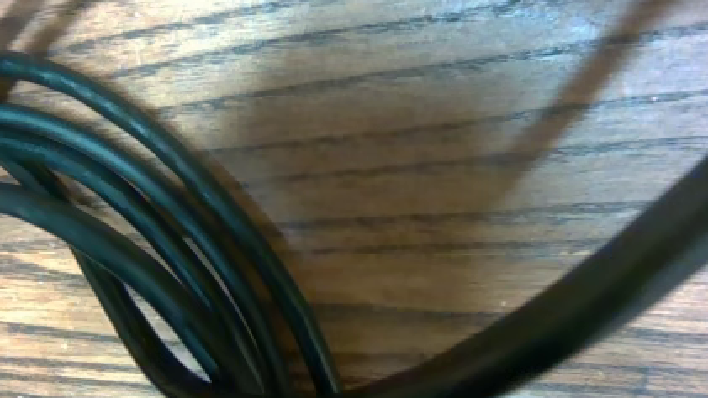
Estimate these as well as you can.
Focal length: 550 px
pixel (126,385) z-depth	10.4 centimetres
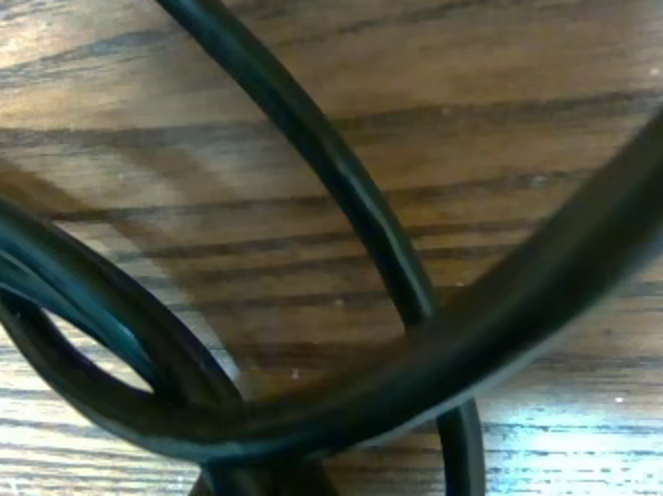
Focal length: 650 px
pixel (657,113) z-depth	7.0 centimetres
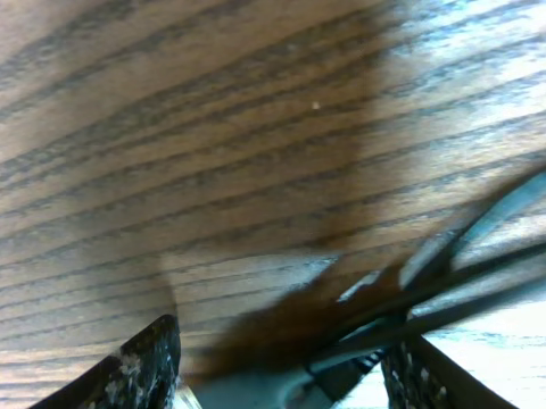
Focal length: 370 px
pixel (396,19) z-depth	6.2 centimetres
